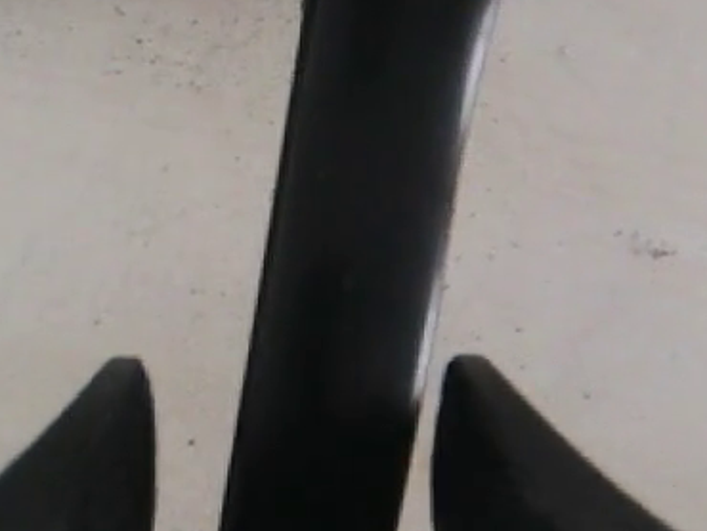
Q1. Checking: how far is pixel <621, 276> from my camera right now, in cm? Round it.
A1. 18 cm

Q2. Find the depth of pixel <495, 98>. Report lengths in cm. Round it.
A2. 17 cm

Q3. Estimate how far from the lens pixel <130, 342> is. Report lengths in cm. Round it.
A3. 17 cm

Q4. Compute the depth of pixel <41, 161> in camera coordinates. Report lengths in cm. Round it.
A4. 16 cm

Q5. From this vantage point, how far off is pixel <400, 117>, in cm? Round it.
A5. 8 cm

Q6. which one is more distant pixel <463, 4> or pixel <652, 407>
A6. pixel <652, 407>

